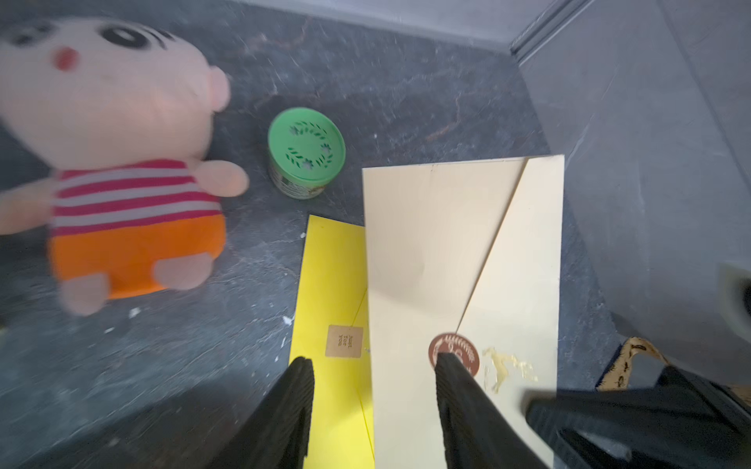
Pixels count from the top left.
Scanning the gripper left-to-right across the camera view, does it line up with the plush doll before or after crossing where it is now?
Before.
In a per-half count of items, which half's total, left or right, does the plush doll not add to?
Right.
